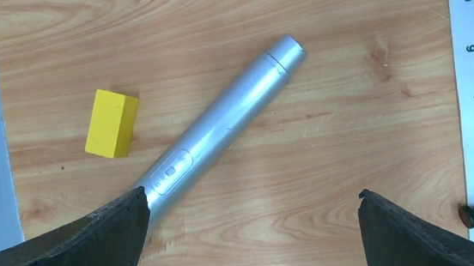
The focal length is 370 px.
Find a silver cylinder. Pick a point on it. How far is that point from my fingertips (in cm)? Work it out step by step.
Where the fingertips would meet: at (252, 198), depth ≈ 14.9 cm
Silver cylinder: at (226, 118), depth ≈ 26.9 cm
Forward = object depth - fingertip depth = 26.9 - 14.9 = 12.0 cm
Right of the fingertips ≈ -2.0 cm
Down from the fingertips ≈ -4.3 cm
Distance = √(forward² + right² + down²) = √(12.0² + (-2.0)² + (-4.3)²) = 12.9 cm
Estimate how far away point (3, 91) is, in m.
0.320
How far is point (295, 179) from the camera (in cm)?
29.5
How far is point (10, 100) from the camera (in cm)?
32.0
